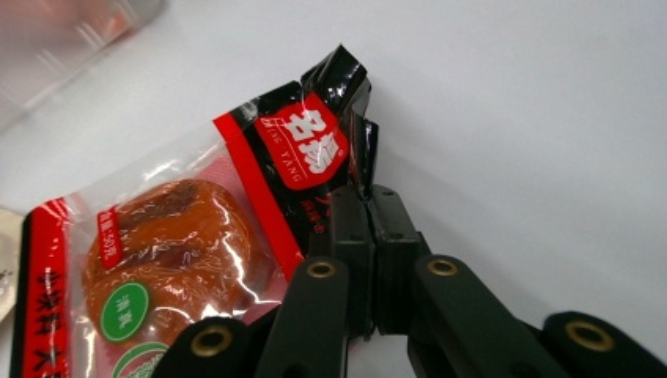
- Report the depth value at pixel (x=118, y=117). [meters] Answer in JSON.
- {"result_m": 0.177}
- Is the distance from the camera to pixel (x=18, y=117) smaller than the distance from the camera to pixel (x=480, y=79)? Answer in JSON.
- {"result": false}
- From pixel (x=120, y=93), how far is pixel (x=480, y=79) in meters? Answer in JSON.
- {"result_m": 0.185}
- What's the spatial distance between pixel (x=118, y=117) and pixel (x=625, y=279) in meters? Answer in JSON.
- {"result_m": 0.224}
- What depth would a depth sensor at the camera report for pixel (x=386, y=340) in meters? Answer in JSON.
- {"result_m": 0.107}
- Looking at this photo, what's the depth of pixel (x=225, y=63) in meters? Answer in JSON.
- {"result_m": 0.182}
- Estimate the distance between the camera and pixel (x=120, y=93). [meters] Answer in JSON.
- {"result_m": 0.185}
